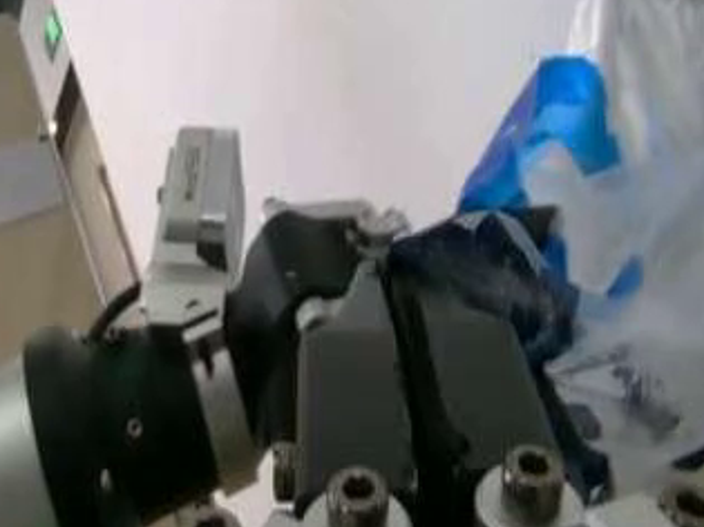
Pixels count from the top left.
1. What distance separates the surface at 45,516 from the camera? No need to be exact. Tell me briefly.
The scene depth at the surface at 45,516 is 8 inches.
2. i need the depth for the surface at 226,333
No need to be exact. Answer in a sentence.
The estimated depth of the surface at 226,333 from the camera is 9 inches.
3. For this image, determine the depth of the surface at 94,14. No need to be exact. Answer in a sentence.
The range from the camera to the surface at 94,14 is 38 inches.
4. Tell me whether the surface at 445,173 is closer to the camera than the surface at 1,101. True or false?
True
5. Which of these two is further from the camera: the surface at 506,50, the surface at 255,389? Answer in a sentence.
From the camera's viewpoint, the farther of the surface at 506,50 and the surface at 255,389 is the surface at 506,50.
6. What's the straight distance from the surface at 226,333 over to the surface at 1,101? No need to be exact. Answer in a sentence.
A string stretched from the surface at 226,333 to the surface at 1,101 would measure 93 inches.
